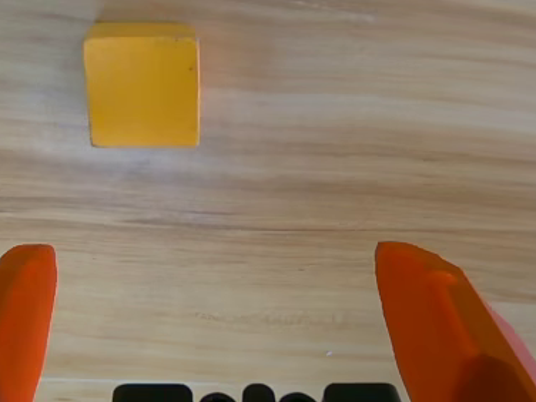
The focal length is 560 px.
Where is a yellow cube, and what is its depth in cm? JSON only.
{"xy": [140, 63], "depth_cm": 18.9}
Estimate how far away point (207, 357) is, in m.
0.300
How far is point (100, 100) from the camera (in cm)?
19.4
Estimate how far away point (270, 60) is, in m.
0.232
